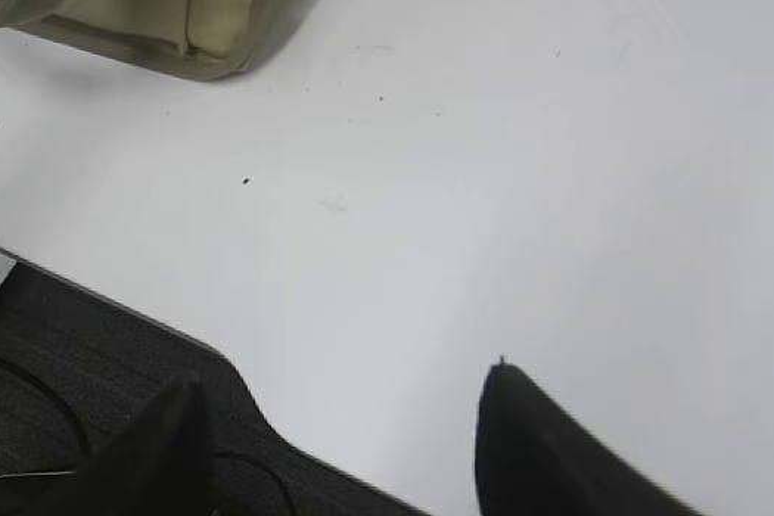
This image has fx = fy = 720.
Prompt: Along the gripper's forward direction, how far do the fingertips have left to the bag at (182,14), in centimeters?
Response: 28.8

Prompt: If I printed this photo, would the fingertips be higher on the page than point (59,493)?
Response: yes

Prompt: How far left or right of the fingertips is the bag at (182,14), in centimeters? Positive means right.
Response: -7.5

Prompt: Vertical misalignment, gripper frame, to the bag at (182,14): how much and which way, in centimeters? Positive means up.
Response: 4.4

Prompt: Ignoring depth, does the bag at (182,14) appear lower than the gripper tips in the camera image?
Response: no

